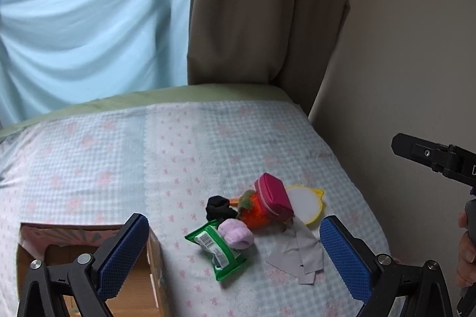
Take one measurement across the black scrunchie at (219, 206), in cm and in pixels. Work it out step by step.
Real size ≈ 4.9 cm
Edge pixels: (206, 214), (229, 205)
Size in pixels = √((229 - 206)² + (214 - 205)²) = 25 px
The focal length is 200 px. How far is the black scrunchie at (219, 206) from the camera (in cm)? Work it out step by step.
Distance from the camera = focal length · real size / size in pixels = 200 · 4.9 / 25 = 39.2 cm
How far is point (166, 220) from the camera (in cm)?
39.9
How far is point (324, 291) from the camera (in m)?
0.323
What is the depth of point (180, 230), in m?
0.390
